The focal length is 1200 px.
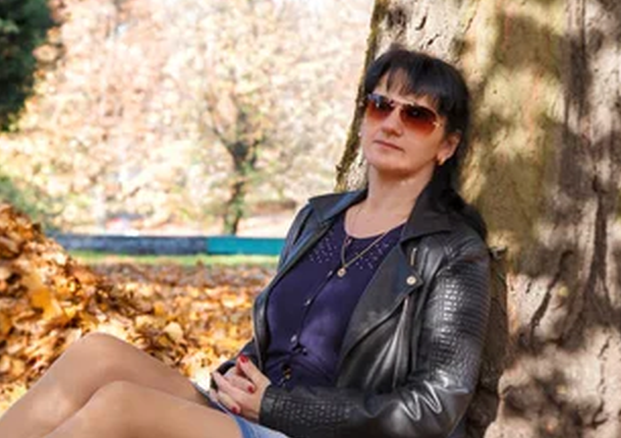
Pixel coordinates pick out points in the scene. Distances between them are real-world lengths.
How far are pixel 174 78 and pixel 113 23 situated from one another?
4474 millimetres

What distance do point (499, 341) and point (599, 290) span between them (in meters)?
0.36

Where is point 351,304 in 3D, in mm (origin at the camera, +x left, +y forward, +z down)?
(-121, 3614, 256)

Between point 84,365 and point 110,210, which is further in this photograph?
point 110,210

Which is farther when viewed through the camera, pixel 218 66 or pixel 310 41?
pixel 310 41

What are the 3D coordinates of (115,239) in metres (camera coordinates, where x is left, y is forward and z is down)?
(3.26, 19.86, 0.34)

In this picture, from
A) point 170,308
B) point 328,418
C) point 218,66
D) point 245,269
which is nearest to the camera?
point 328,418

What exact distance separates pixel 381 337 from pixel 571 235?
0.75 metres

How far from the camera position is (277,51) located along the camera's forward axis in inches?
1142

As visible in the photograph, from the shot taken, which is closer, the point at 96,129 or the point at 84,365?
the point at 84,365

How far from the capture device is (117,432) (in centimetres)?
331

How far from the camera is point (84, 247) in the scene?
19537 millimetres

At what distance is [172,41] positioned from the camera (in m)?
31.5

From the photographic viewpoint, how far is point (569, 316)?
3.86 metres

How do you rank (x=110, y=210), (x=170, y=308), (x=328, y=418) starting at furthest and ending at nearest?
(x=110, y=210) → (x=170, y=308) → (x=328, y=418)

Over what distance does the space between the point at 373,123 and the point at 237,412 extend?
972 millimetres

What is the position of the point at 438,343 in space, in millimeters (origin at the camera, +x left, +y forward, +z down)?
(-361, 3431, 352)

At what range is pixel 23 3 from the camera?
16.1 m

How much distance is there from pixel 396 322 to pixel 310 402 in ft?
1.11

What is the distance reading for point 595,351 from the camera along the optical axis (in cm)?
388

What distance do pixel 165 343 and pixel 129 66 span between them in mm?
25126

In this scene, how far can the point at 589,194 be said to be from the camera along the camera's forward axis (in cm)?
385

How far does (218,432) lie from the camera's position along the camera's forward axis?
3423 mm
